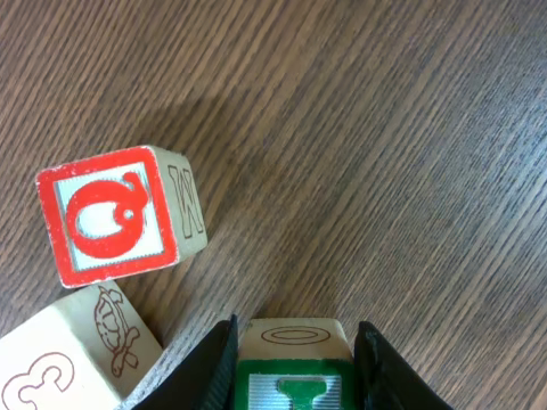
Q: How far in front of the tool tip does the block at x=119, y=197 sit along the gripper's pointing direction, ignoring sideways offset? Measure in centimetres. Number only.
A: 0.9
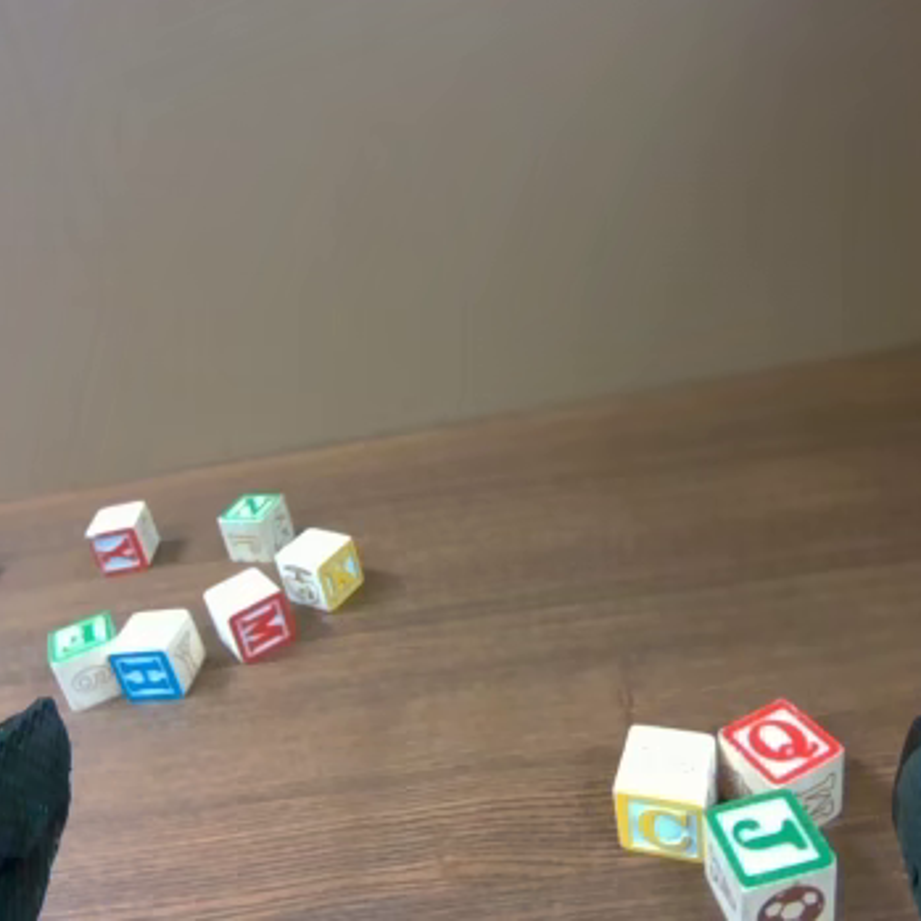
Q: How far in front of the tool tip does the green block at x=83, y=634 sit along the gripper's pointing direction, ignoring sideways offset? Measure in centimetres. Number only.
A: 26.3
